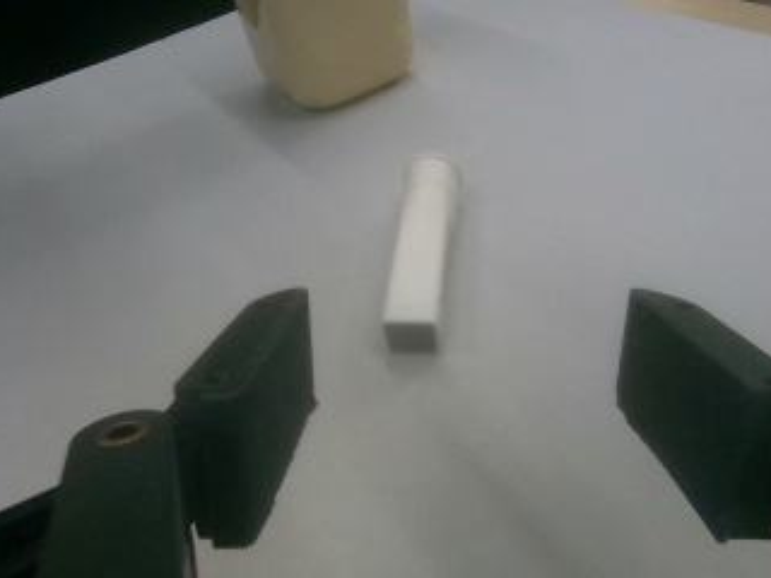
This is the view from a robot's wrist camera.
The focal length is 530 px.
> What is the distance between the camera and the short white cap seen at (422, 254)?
Around 189mm.
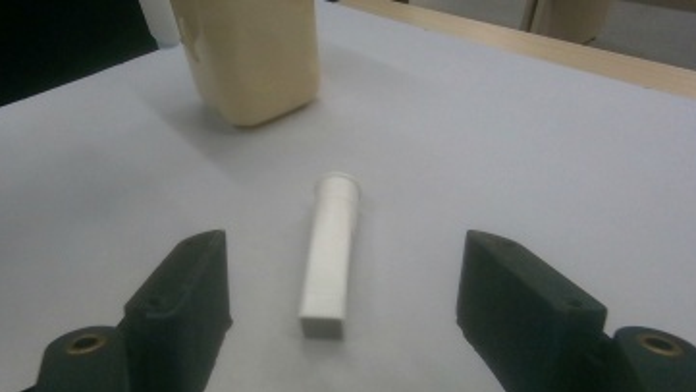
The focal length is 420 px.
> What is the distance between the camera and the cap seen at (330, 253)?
Around 191mm.
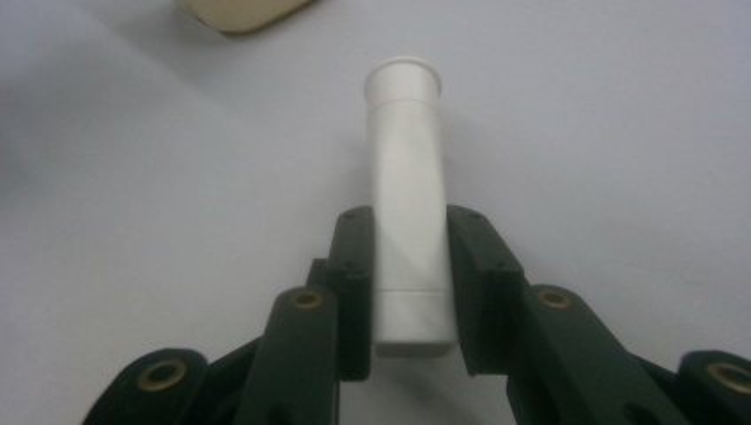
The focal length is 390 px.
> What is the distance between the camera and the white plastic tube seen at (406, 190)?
Around 85mm.
